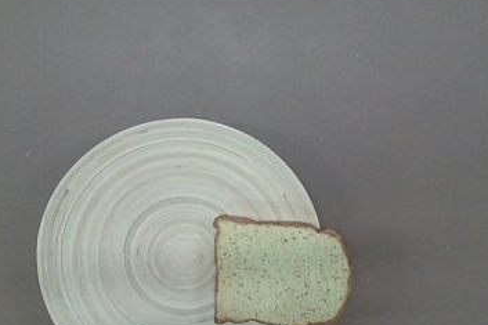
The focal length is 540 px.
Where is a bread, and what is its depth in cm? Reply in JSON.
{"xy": [281, 273], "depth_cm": 55.0}
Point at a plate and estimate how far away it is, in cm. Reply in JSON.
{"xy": [133, 262], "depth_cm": 58.4}
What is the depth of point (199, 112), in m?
0.580
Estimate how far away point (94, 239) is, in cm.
57.4
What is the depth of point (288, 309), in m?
0.551
